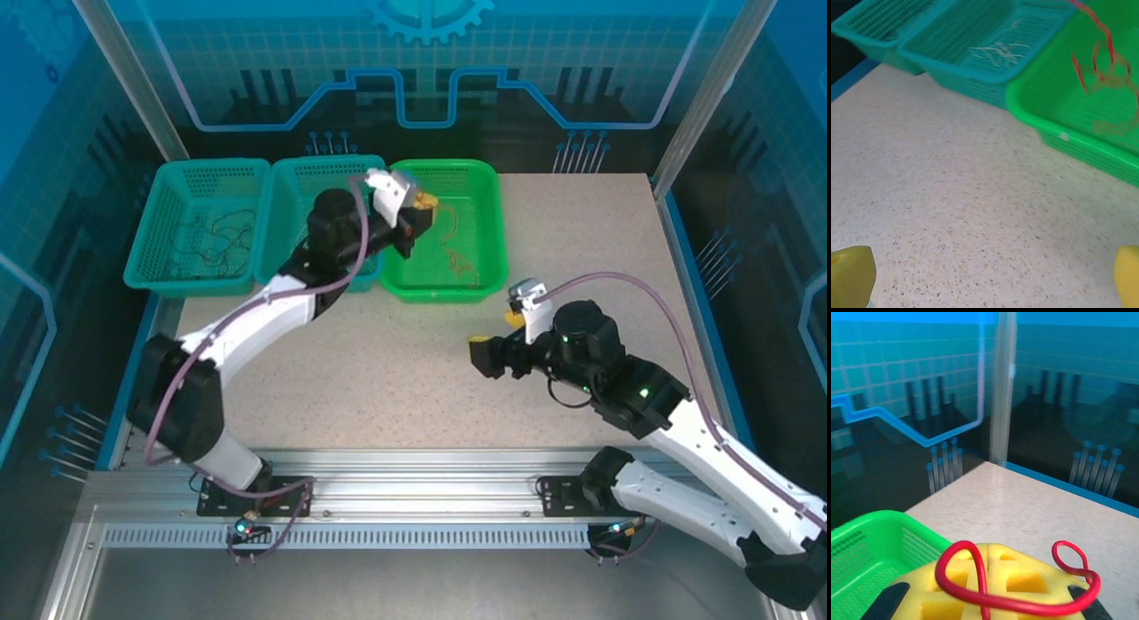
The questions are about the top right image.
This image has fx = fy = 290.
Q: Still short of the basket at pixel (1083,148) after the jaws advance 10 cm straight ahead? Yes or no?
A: Yes.
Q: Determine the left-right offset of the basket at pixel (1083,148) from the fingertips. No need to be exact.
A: Right by 10 cm.
